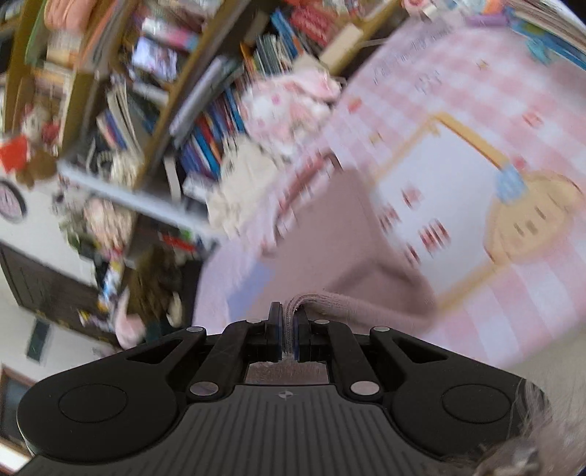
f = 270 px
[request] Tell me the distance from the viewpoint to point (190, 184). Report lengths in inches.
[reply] 29.0
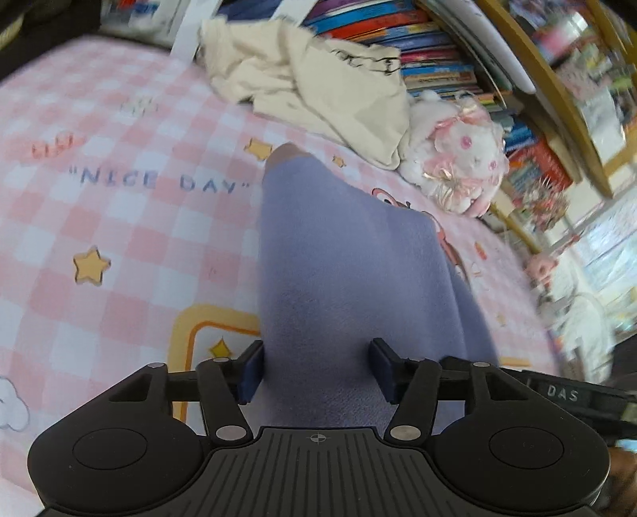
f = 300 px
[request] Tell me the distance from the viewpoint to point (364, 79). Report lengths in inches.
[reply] 13.9
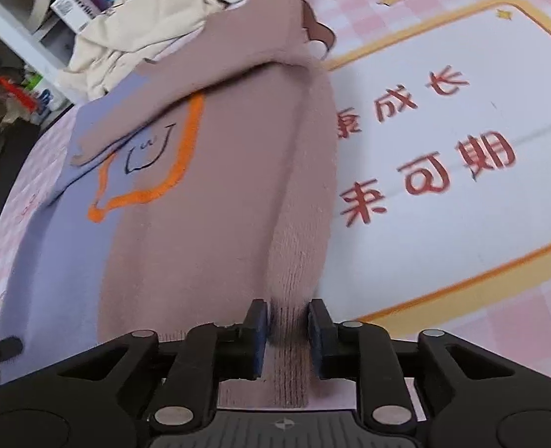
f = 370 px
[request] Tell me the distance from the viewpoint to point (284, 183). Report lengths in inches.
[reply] 7.8
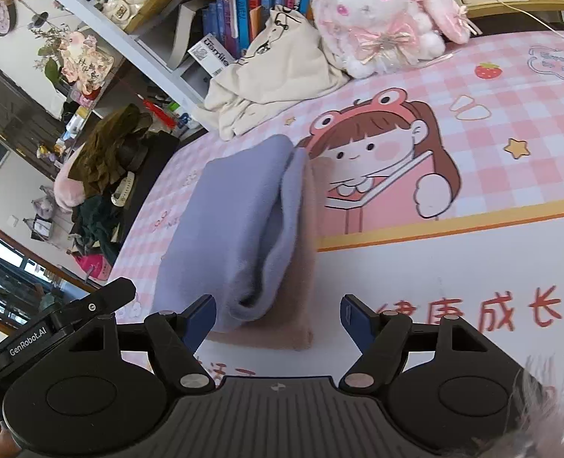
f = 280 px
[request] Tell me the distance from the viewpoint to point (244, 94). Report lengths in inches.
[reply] 18.6
